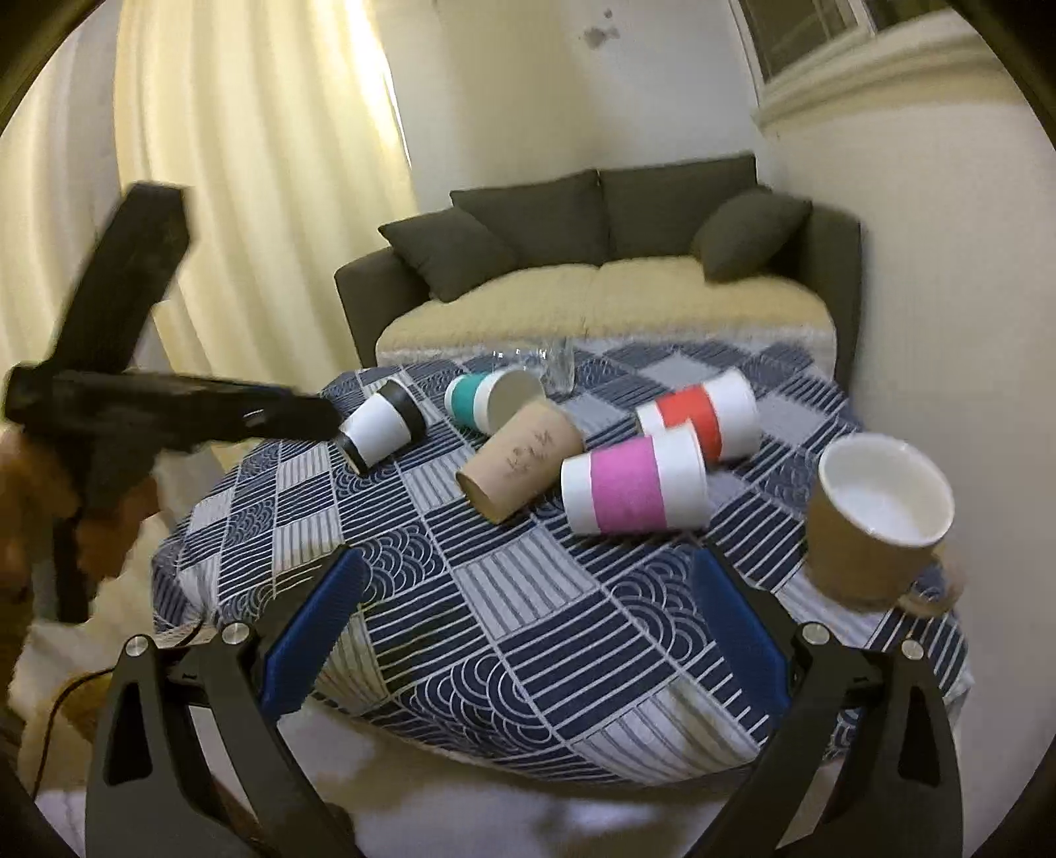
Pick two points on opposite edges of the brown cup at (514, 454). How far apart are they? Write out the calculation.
Real size ≈ 5.7 cm
Opposite edges: (494, 434), (547, 488)
Apparent size = sqrt((547 - 494)^2 + (488 - 434)^2) = 76 px
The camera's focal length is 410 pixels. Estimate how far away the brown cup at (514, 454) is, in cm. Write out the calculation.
Depth = focal length * real size / apparent size = 410 * 5.7 / 76 = 30.8 cm
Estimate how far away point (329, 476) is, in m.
0.426
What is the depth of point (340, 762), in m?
0.465
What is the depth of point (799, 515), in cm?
24.5
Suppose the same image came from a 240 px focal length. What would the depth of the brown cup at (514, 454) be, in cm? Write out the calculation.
Depth = focal length * real size / apparent size = 240 * 5.7 / 76 = 18.0 cm
